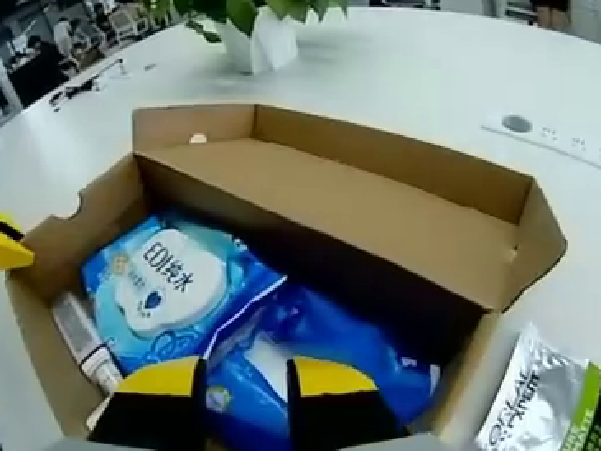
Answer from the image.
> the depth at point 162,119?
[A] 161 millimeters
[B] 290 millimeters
B
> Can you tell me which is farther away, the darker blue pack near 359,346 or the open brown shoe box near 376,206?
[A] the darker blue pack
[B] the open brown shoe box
B
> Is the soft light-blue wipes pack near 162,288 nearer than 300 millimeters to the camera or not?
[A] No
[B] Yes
B
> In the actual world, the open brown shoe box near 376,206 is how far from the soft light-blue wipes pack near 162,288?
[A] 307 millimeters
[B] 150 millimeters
B
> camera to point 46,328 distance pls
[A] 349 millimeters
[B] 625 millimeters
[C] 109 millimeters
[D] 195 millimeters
D
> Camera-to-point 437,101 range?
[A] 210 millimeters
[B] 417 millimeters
B
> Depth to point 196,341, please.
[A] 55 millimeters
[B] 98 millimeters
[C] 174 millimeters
C
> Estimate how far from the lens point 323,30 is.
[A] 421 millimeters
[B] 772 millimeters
B
